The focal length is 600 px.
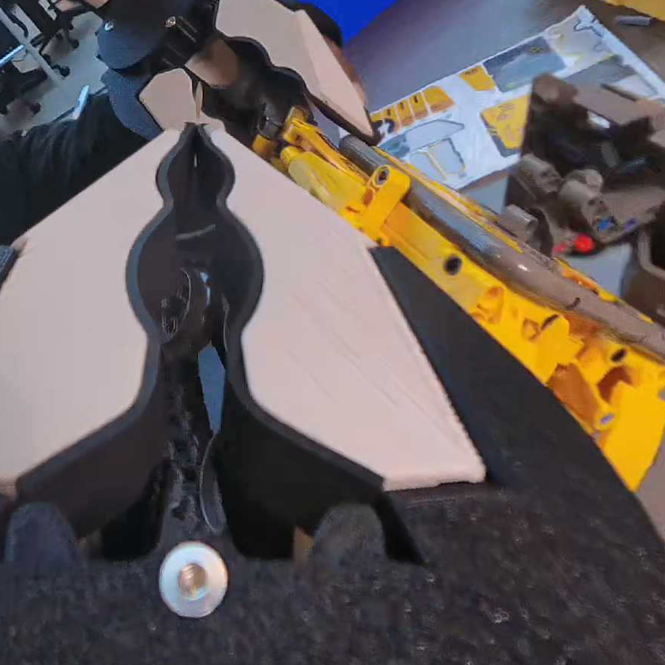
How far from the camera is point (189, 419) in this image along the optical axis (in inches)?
14.98

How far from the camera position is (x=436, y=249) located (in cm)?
17.5

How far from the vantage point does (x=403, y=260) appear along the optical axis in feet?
0.318

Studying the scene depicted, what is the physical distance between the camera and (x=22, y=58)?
155.28 inches

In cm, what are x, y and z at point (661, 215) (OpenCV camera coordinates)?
(9.4, -3.8, 20.1)

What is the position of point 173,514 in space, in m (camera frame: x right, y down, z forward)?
(-0.087, 0.090, 0.335)

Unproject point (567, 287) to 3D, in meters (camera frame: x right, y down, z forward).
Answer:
(0.054, -0.014, 0.162)

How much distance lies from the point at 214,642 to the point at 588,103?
0.610 feet

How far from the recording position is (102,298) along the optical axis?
8.2cm

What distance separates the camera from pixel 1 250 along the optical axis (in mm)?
85

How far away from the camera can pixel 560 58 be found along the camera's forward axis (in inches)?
16.52

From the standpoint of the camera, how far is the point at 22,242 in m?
0.088

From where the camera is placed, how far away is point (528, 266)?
0.161 metres

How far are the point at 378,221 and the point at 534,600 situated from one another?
0.124m
